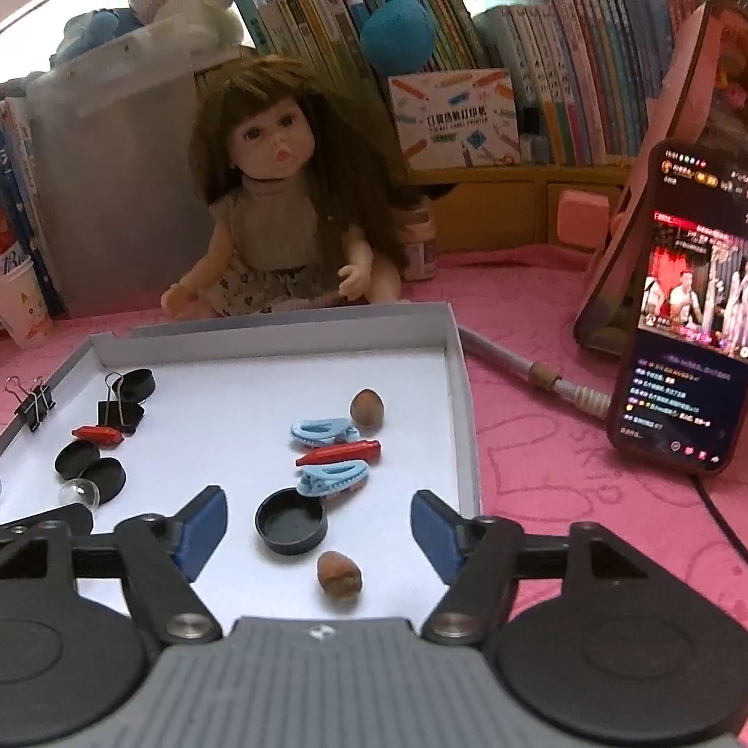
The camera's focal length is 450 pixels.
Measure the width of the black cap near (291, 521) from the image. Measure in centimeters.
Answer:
3.4 cm
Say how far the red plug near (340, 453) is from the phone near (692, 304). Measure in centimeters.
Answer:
20.4 cm
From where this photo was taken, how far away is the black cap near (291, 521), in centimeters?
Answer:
21.2 cm
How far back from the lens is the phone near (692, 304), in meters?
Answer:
0.168 m
